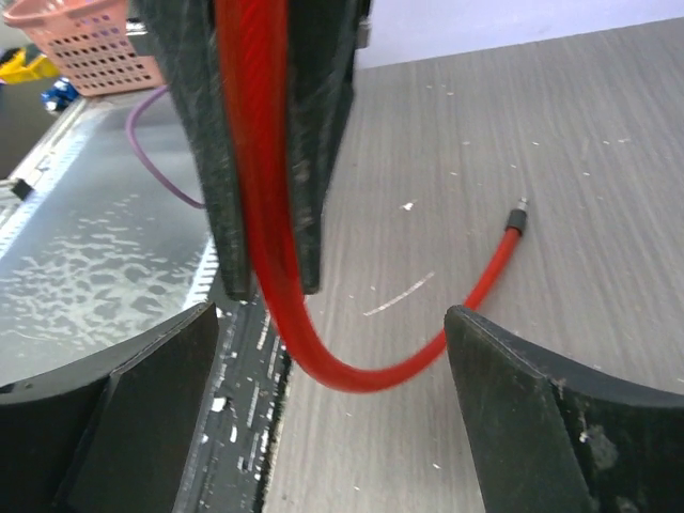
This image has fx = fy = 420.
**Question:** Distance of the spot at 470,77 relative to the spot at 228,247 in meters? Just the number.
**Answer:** 0.596

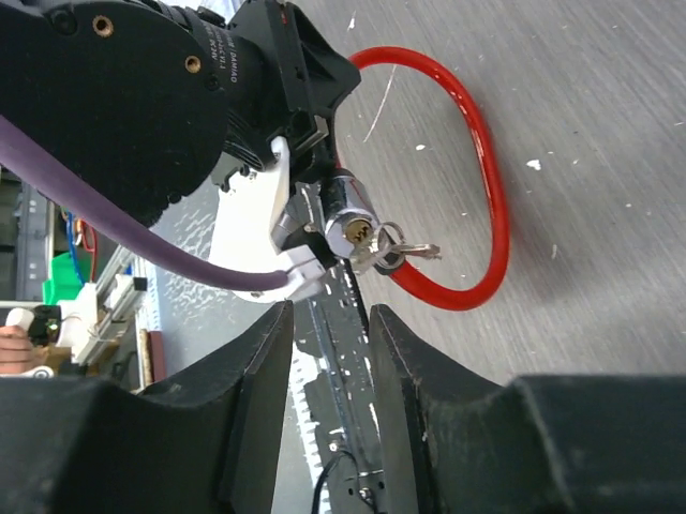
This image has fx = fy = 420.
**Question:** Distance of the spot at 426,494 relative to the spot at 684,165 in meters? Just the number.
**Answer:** 0.268

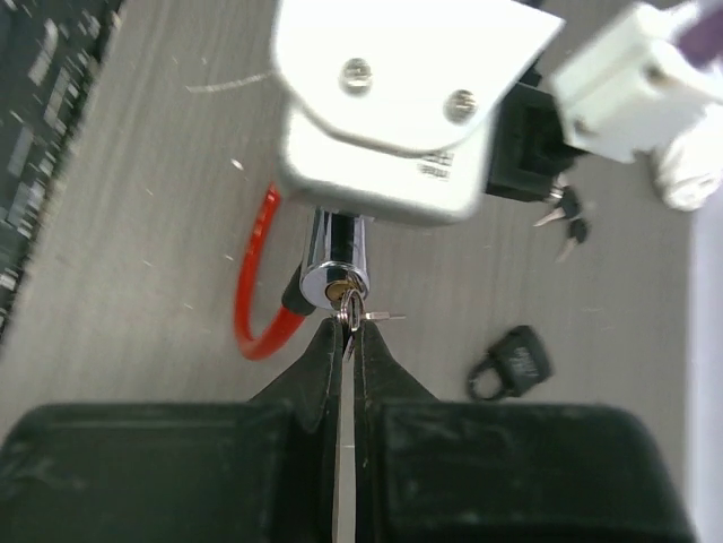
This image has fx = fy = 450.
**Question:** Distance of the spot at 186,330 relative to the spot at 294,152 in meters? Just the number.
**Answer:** 0.294

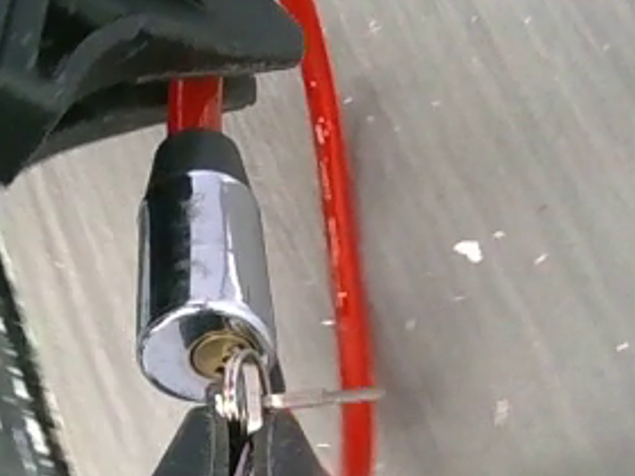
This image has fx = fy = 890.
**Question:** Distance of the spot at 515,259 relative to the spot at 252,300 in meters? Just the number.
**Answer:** 0.217

